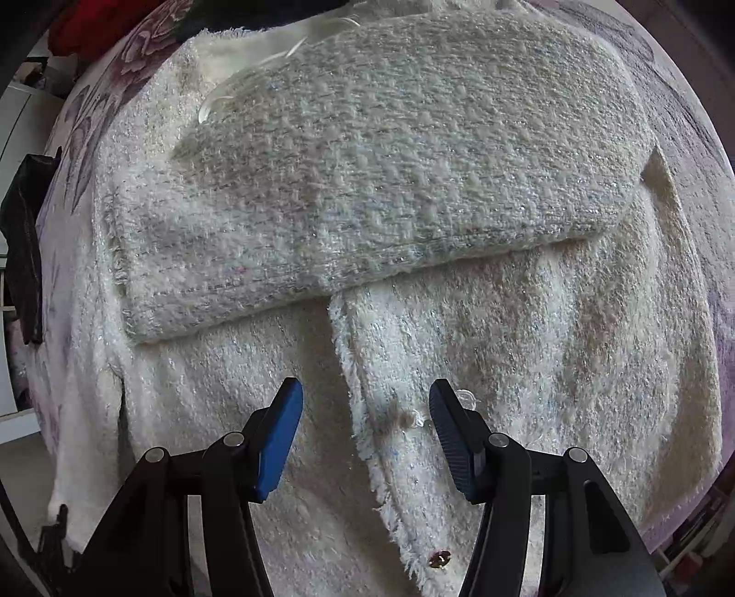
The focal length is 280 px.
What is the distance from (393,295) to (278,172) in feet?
0.280

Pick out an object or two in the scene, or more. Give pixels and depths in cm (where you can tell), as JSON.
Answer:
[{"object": "cream jacket", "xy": [414, 322], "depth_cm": 12.9}, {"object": "clear button", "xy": [464, 397]}]

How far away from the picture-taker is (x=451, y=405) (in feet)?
0.318

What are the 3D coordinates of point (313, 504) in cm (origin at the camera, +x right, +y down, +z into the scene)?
(-2.6, 10.3, 12.7)

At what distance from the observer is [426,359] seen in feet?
0.411

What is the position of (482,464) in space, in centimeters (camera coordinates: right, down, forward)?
(3.4, 4.2, 6.7)

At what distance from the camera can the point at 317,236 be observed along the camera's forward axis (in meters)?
0.126

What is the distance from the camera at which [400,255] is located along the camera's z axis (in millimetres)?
124

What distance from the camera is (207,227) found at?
0.434 feet

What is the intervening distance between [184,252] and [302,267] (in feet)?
0.238

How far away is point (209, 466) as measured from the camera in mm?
63

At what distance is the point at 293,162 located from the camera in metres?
0.127

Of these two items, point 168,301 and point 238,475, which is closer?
point 238,475

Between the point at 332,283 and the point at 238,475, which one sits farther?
the point at 332,283

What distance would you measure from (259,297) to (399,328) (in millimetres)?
67

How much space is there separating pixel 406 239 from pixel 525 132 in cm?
10.0

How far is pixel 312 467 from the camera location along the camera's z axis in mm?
129
